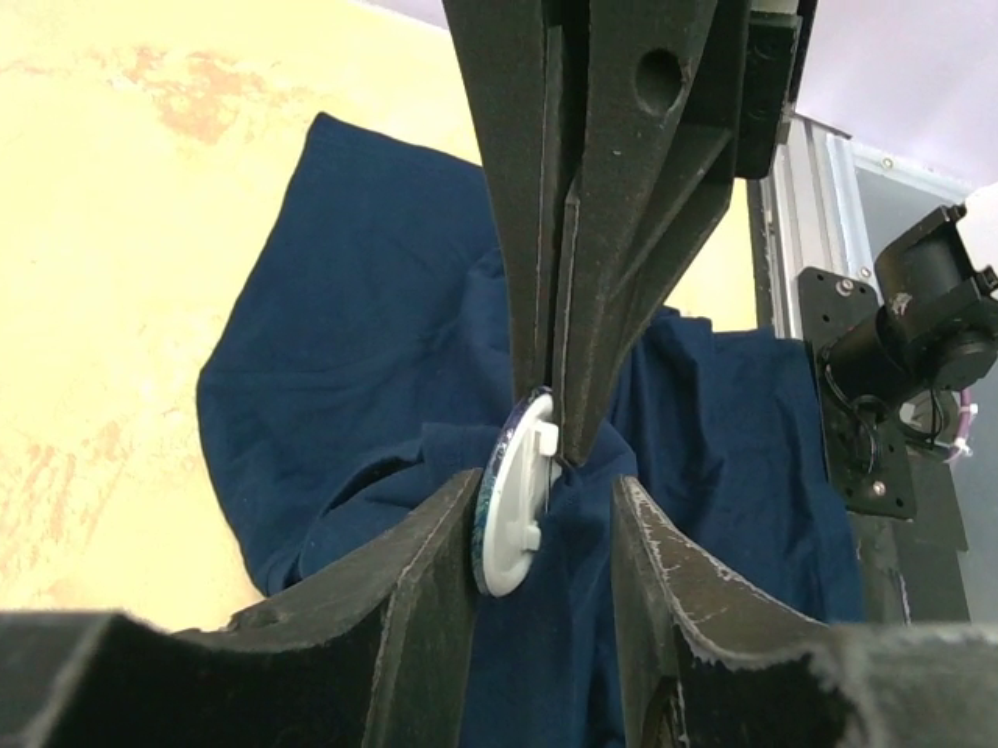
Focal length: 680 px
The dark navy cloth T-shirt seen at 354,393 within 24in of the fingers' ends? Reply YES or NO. YES
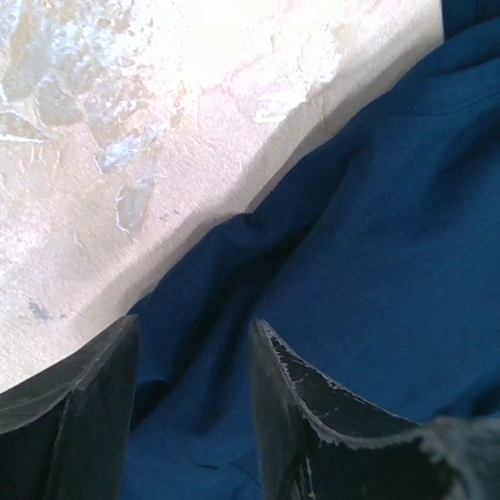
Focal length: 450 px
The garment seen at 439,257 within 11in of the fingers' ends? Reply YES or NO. YES
